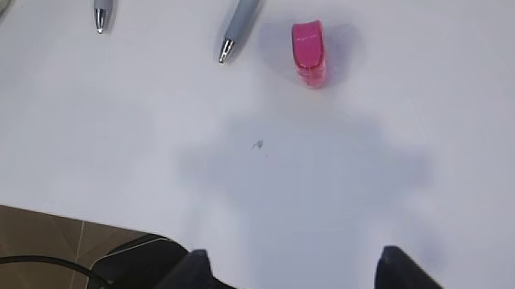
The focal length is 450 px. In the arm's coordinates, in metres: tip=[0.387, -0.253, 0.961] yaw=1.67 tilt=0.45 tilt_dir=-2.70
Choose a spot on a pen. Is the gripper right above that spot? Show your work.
Pen: at (242, 16)
Going straight down, the gripper lands at: (327, 202)
Offset right in the picture ≈ -0.057 m
Offset up in the picture ≈ 0.126 m
Picture right, in the arm's axes = (cos(yaw), sin(yaw)) = (cos(1.67), sin(1.67)) = (-0.099, 0.995)
Picture up, in the arm's axes = (-sin(yaw), cos(yaw)) = (-0.995, -0.099)
Move = offset right × picture right + offset up × picture up = -0.057 × (-0.099, 0.995) + 0.126 × (-0.995, -0.099) = (-0.120, -0.069) m
Goal = tip + move = (0.387, -0.253) + (-0.120, -0.069) = (0.267, -0.322) m
Distance to move = √((-0.120)² + (-0.069)²) = 0.138 m
Lined up (within 0.02 m)? 0.138 ≥ 0.02, so no
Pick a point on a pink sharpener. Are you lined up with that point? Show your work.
Pink sharpener: at (307, 35)
Going straight down, the gripper lands at: (327, 202)
Offset right in the picture ≈ -0.010 m
Offset up in the picture ≈ 0.104 m
Picture right, in the arm's axes = (cos(yaw), sin(yaw)) = (cos(1.67), sin(1.67)) = (-0.099, 0.995)
Picture up, in the arm's axes = (-sin(yaw), cos(yaw)) = (-0.995, -0.099)
Move = offset right × picture right + offset up × picture up = -0.010 × (-0.099, 0.995) + 0.104 × (-0.995, -0.099) = (-0.102, -0.020) m
Goal = tip + move = (0.387, -0.253) + (-0.102, -0.020) = (0.285, -0.273) m
Distance to move = √((-0.102)² + (-0.020)²) = 0.104 m
Lined up (within 0.02 m)? 0.104 ≥ 0.02, so no
